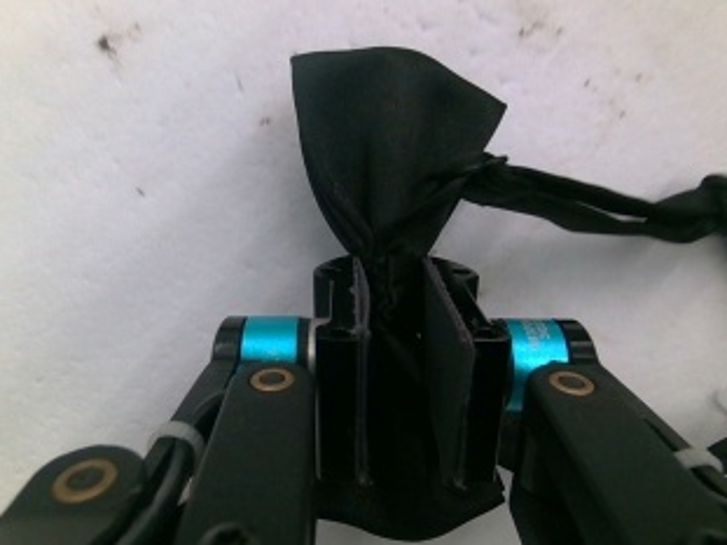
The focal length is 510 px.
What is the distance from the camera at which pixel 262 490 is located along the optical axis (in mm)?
52

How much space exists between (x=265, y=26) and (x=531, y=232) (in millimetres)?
90

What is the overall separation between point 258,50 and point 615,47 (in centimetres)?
9.7

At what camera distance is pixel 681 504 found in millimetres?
52

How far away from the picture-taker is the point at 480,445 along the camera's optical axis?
0.261 feet

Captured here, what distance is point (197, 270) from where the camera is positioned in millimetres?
123

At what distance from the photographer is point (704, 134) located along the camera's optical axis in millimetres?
136

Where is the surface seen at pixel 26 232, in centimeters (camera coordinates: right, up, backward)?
(-8.4, 1.0, -12.2)

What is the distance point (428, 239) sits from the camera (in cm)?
9.7

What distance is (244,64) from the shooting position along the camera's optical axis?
0.134m

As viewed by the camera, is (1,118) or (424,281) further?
(1,118)

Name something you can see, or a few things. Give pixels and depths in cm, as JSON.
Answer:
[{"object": "strap", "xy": [618, 211], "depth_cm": 11.1}]

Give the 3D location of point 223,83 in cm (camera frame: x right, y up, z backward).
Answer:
(-3.7, 5.0, -13.2)

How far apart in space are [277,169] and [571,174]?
75 mm

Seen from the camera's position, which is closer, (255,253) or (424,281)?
(424,281)

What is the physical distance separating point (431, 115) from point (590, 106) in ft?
0.214

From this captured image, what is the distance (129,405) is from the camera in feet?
0.380

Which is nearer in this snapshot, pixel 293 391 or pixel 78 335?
pixel 293 391
